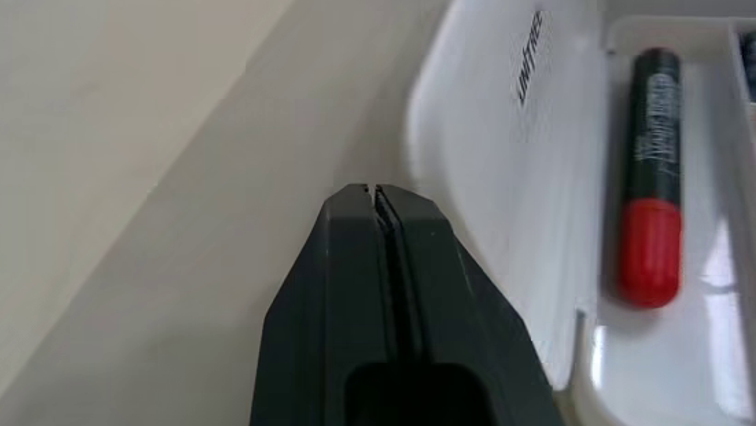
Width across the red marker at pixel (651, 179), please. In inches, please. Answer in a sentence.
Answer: The real-world width of the red marker at pixel (651, 179) is close to 0.7 inches.
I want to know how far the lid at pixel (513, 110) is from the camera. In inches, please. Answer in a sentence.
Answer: Relative to the camera, the lid at pixel (513, 110) sits at a depth of 5.9 inches.
